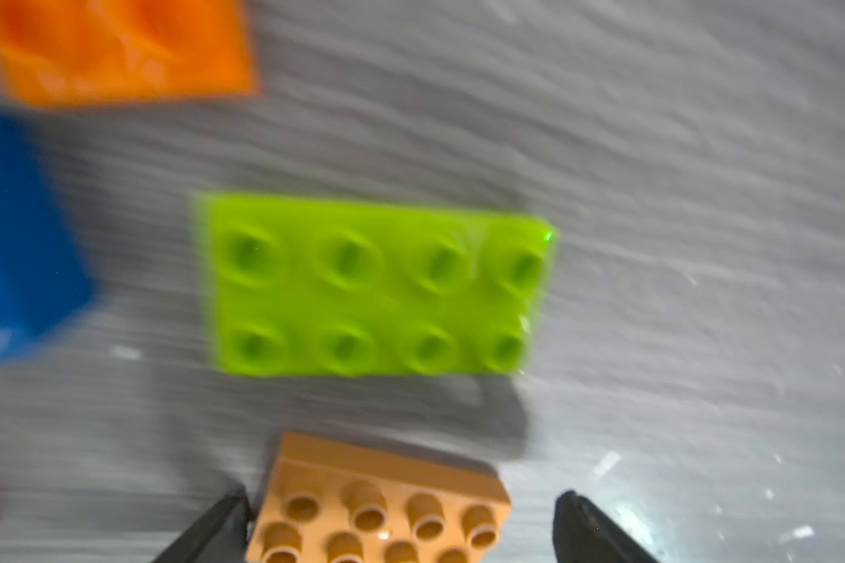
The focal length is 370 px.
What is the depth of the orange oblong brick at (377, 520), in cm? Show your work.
Actual span ≈ 6.3 cm
Opposite edges: (266, 496), (493, 545)
Span in the image = √((493 - 266)² + (545 - 496)²) = 232 px
Depth = focal length · actual span / span in the image = 370 · 6.3 / 232 = 10.0 cm
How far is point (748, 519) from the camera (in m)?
0.136
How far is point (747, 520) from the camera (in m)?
0.136
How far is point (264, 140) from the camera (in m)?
0.064
